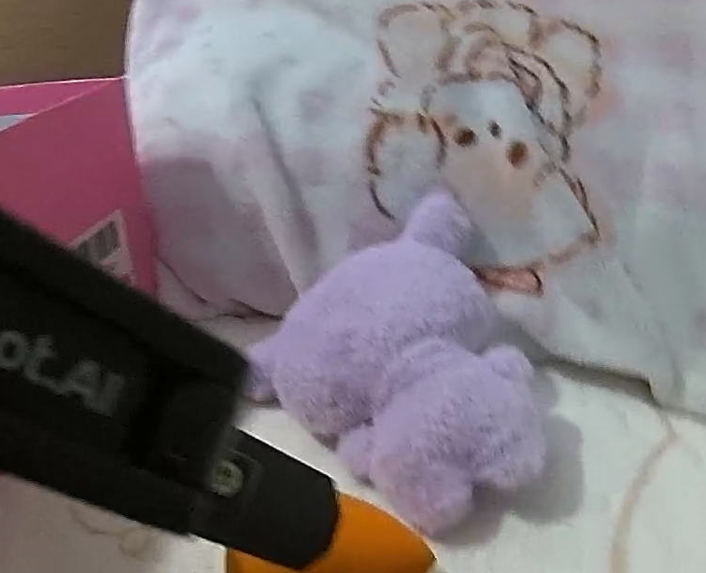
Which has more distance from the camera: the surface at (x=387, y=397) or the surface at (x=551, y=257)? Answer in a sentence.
Out of the surface at (x=551, y=257) and the surface at (x=387, y=397), the one further from the camera is the surface at (x=551, y=257).
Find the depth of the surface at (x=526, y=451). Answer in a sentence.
From where the picture was taken, the surface at (x=526, y=451) is about 7.7 inches away.
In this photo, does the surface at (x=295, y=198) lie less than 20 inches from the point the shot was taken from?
Yes.
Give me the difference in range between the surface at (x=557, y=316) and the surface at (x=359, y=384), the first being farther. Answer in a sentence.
With the surface at (x=359, y=384) set to zero depth, the surface at (x=557, y=316) sits at 1.4 inches.
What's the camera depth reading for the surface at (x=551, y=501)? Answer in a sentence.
The photo places the surface at (x=551, y=501) at a depth of 8.1 inches.
